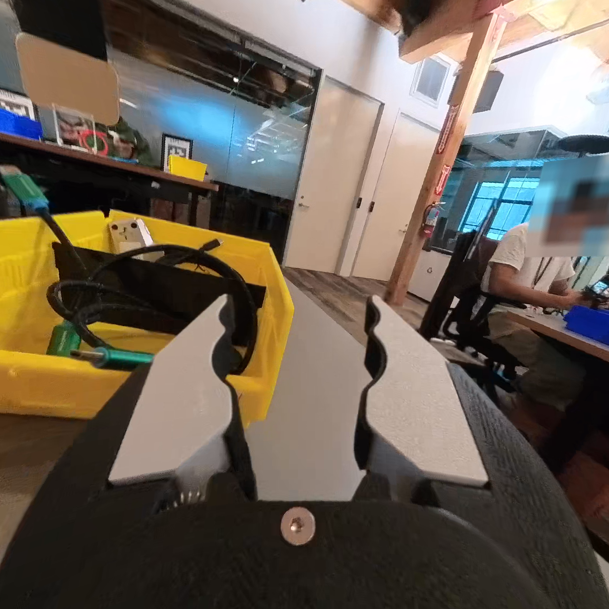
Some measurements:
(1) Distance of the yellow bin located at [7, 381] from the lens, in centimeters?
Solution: 15.7 centimeters
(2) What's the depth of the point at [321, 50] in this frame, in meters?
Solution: 3.603 meters
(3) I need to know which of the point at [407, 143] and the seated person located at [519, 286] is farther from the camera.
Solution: the point at [407, 143]
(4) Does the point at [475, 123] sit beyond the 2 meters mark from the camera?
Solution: yes
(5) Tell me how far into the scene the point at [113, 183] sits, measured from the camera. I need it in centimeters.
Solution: 148.0 centimeters
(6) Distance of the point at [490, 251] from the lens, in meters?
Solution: 1.682 meters
